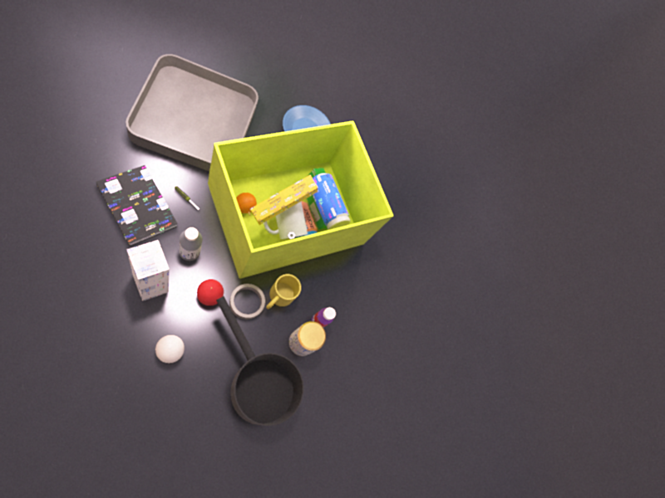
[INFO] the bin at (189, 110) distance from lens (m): 1.44
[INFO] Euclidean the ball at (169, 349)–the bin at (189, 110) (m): 0.73
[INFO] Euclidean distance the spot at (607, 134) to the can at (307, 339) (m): 1.64
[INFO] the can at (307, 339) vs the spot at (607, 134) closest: can at (307, 339)
